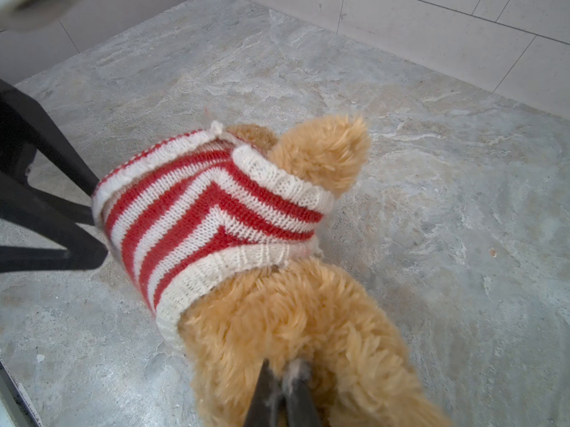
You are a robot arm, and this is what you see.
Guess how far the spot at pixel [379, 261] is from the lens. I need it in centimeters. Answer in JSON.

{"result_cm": 27.8}

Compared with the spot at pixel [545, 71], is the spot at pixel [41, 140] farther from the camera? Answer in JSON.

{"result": false}

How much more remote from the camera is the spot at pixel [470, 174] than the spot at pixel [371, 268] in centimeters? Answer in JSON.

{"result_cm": 7.6}

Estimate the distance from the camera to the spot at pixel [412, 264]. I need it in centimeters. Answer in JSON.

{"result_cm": 27.7}

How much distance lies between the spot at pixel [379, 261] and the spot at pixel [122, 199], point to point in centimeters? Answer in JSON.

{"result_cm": 25.5}

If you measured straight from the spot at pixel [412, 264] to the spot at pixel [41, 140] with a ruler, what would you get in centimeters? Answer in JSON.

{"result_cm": 32.8}

